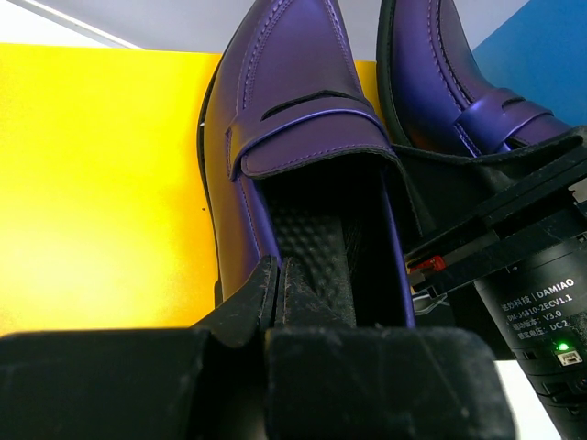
Query: if the hand moves 9 cm straight ahead, does it still fall short of the yellow board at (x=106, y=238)
(1) Yes
(2) No
Result: 2
Query: What is the lateral distance, with direction, from the gripper tips to the yellow board?
(1) right: 10 cm
(2) left: 10 cm
Result: 2
Query: How big is the gap between the gripper tips and the loafer at (x=298, y=160)?
(1) 4 cm
(2) 21 cm
(3) 9 cm
(4) 45 cm
Result: 1
